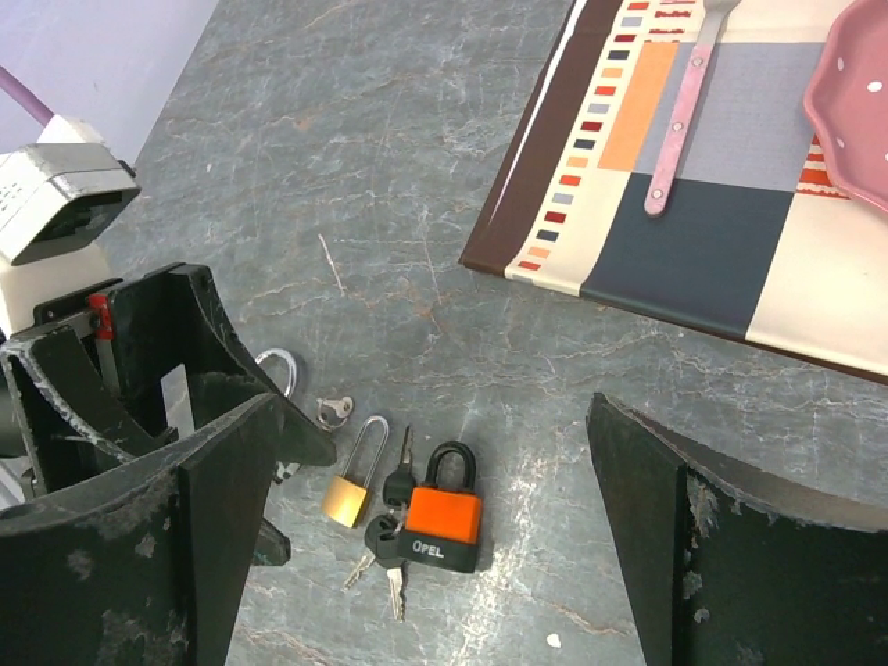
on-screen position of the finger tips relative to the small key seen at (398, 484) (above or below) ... above
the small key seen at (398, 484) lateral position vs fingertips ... 25 millimeters left
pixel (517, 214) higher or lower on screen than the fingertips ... higher
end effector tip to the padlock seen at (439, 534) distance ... 183 millimeters
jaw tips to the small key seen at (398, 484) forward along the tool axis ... 72 millimeters
